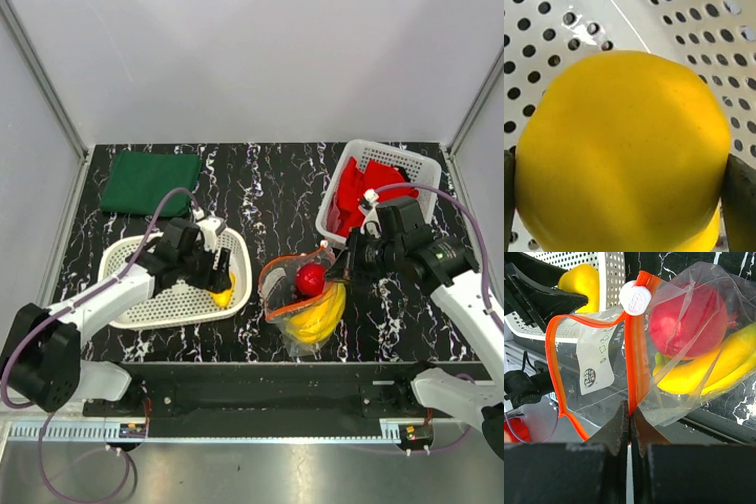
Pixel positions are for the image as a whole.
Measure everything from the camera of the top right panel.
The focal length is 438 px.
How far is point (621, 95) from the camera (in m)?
0.131
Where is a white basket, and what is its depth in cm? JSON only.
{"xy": [749, 24], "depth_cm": 15.0}
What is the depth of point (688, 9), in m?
0.173
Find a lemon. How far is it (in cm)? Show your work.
Pixel: (621, 157)
Edges: (517, 152), (722, 178)
Apparent span = √((722 − 517)² + (178 − 152)²) = 207 px
True span ≈ 6.3 cm
Distance = focal length × true span ÷ apparent span = 438 × 6.3 ÷ 207 = 13.3 cm
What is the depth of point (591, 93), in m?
0.135
